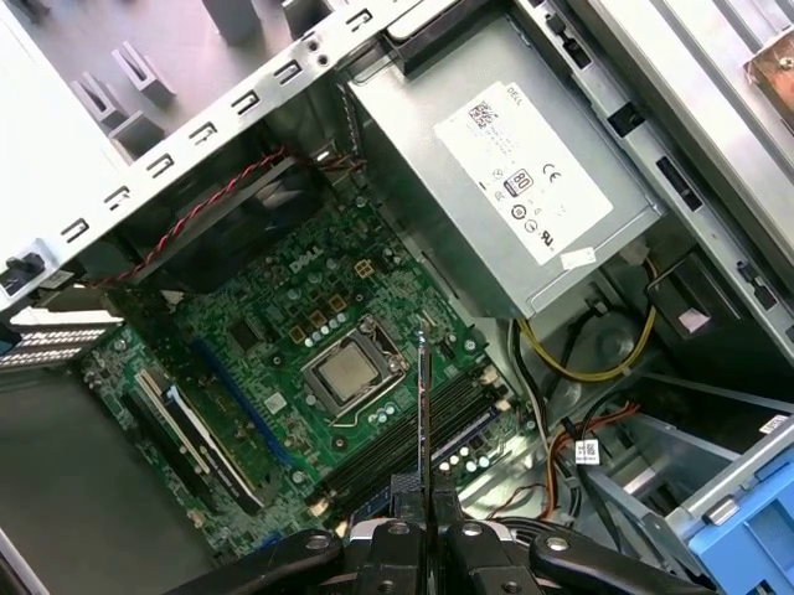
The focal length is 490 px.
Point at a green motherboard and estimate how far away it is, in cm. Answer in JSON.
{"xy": [290, 360], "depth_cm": 35.6}
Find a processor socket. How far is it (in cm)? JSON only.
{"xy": [362, 366], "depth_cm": 35.3}
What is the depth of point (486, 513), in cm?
35.6
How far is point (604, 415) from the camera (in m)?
0.354
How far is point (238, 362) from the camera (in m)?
0.357
